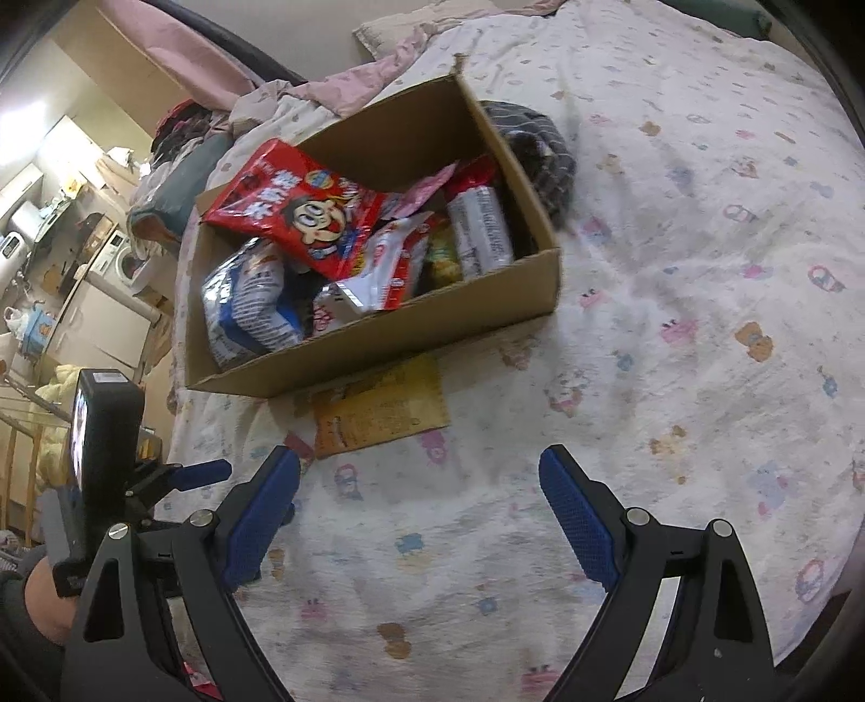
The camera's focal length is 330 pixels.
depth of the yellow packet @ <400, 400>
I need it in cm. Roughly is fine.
It's about 23 cm away.
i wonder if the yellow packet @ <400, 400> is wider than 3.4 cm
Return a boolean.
True
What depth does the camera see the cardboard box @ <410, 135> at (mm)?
Somewhere near 240 mm.
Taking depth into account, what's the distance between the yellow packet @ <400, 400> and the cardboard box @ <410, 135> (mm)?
Somewhere around 222 mm.
